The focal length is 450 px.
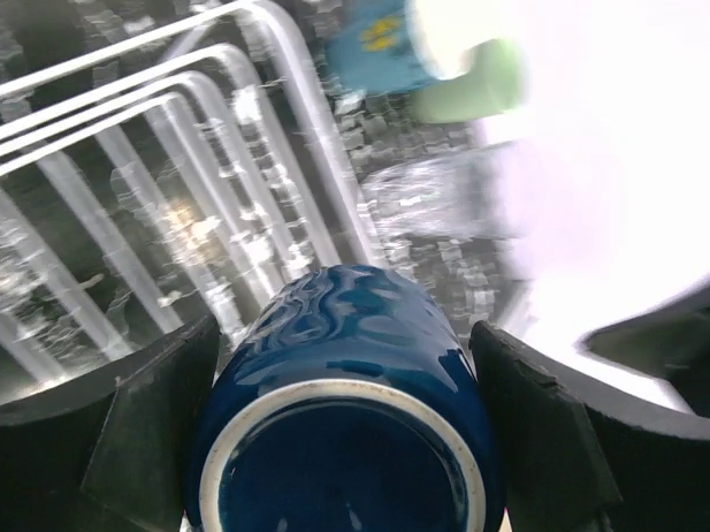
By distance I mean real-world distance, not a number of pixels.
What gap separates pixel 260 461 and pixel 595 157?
676 mm

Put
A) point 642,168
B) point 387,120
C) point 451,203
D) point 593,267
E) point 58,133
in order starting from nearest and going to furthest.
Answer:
point 58,133
point 451,203
point 387,120
point 642,168
point 593,267

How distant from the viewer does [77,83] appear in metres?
0.25

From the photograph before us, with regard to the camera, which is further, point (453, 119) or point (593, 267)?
point (593, 267)

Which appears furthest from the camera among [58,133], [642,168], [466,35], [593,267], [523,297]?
[523,297]

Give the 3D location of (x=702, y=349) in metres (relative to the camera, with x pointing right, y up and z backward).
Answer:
(0.212, -0.051, -0.271)

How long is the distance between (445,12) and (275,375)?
38.0 centimetres

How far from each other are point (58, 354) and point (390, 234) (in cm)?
32.1

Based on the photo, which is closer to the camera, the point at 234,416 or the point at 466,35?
the point at 234,416

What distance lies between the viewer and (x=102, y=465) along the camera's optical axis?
0.07 m

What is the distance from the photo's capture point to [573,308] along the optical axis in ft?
2.52

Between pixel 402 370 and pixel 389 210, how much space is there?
342 mm

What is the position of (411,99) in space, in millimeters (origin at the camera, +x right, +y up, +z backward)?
(65, 190, -513)

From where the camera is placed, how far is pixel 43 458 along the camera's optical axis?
6.0 cm

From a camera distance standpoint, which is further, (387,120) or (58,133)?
(387,120)

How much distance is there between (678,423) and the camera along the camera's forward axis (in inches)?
2.61

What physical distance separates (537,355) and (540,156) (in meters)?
0.65

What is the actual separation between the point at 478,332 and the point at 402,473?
5.1cm

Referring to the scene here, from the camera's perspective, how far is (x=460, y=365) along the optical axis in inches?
4.74

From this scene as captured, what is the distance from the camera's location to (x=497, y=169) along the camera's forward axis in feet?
1.20

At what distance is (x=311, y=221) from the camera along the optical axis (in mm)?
393

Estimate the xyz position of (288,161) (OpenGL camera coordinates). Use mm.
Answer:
(-55, 87, -373)

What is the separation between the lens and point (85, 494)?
0.230ft
